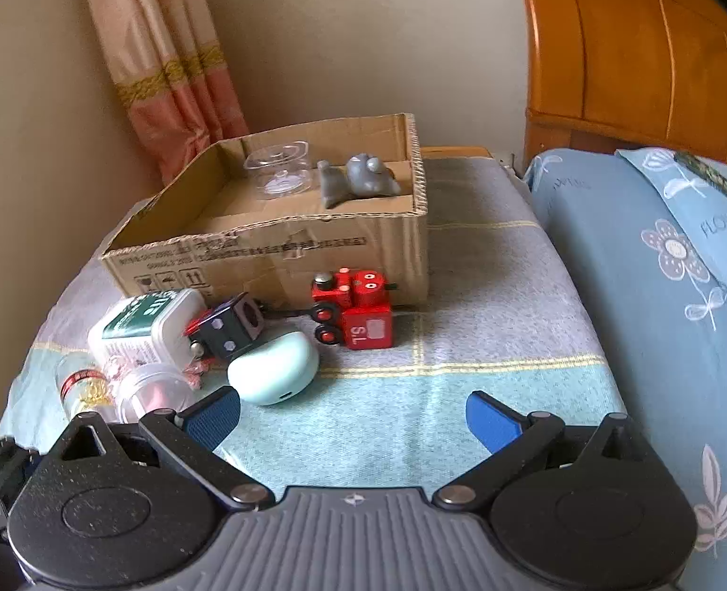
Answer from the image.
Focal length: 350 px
What is the distance between the camera and the curtain at [177, 71], in centimetres? A rough figure will do.
Answer:
52
Please report the distance between the lens and point [640, 395]. I need it in centimetres. A rough figure will do.
Answer:
28
How far off is the mint case at [272, 369] from whoever took this picture, in centimetres? A rough figure will do.
Answer:
20
Which has the larger distance to the camera, the grey toy animal at [357, 179] or the cardboard box at [272, 265]?
Answer:
grey toy animal
Does the train at [354, 312] lie farther from the camera than point [595, 78]?
Answer:
no
What's the depth of point [198, 42] in this frame, in centimetres? A rough figure will do.
Answer:
55
At what distance from the camera does point [172, 186] appear, in centimetres? A rough figure will do.
Answer:
32
Tell me how far into the scene point [114, 487] sits, measured from the camera. I need it in centimetres. A rough figure will do.
Answer:
5
